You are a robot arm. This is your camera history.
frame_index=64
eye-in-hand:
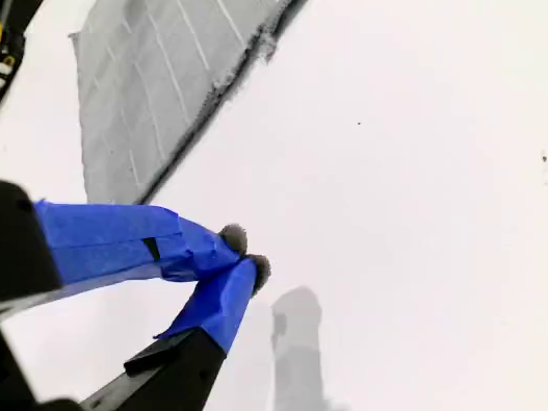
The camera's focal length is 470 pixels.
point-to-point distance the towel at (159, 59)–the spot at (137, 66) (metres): 0.032
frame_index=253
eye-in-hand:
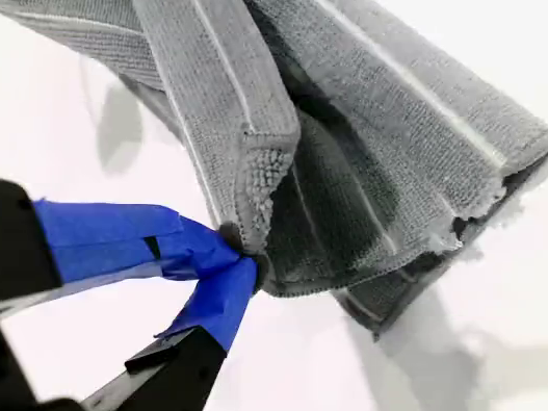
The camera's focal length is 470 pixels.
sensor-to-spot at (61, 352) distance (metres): 0.422
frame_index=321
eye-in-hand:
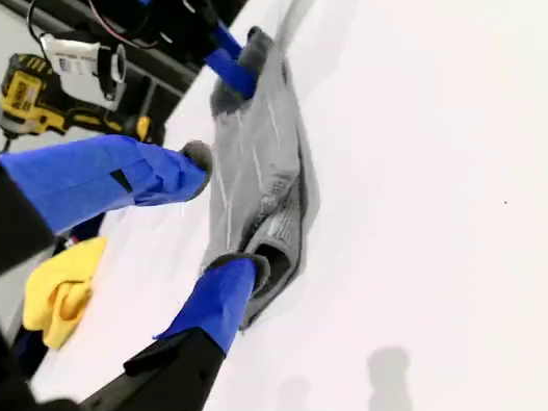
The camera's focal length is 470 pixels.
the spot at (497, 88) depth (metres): 0.192
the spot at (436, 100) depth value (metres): 0.222
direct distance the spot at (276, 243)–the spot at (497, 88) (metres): 0.129
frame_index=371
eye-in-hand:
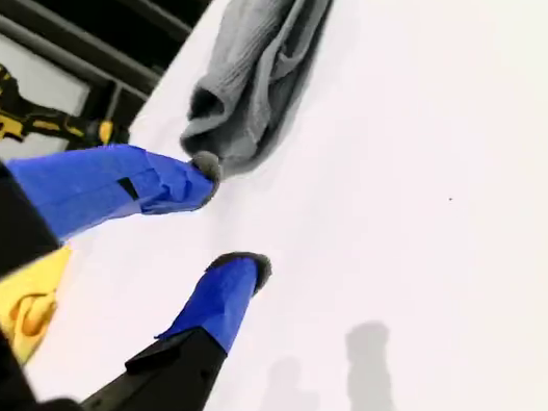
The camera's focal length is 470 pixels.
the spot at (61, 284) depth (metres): 0.807
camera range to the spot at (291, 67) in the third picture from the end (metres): 0.172
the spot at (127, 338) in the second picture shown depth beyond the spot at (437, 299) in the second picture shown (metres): 0.158
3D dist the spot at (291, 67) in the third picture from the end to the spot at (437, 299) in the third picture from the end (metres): 0.109
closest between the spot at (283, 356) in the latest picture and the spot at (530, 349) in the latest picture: spot at (530, 349) in the latest picture
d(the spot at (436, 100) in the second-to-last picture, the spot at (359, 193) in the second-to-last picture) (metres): 0.058
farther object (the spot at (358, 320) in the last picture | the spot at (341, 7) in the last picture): spot at (341, 7) in the last picture
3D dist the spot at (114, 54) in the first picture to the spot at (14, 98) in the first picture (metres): 0.316
